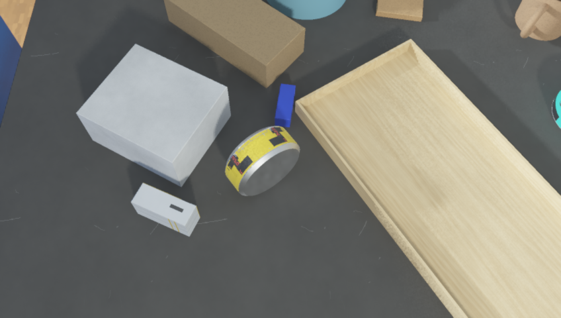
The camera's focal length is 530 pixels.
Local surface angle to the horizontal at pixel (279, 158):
90 degrees
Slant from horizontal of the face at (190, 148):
90 degrees
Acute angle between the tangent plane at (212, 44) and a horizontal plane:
90 degrees
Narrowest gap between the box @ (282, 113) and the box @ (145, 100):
5.7 centimeters
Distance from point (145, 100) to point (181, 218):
14.4 centimeters
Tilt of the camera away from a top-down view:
27 degrees
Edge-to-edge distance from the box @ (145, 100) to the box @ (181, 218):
2.4 centimeters
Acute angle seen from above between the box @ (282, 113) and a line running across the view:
82 degrees
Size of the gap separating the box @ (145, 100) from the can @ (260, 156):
4.7 centimeters
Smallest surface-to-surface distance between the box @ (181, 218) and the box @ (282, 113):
15.0 centimeters
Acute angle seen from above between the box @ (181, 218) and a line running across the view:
24 degrees
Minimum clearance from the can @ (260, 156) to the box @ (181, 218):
4.7 centimeters
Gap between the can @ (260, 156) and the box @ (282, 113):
3.7 centimeters
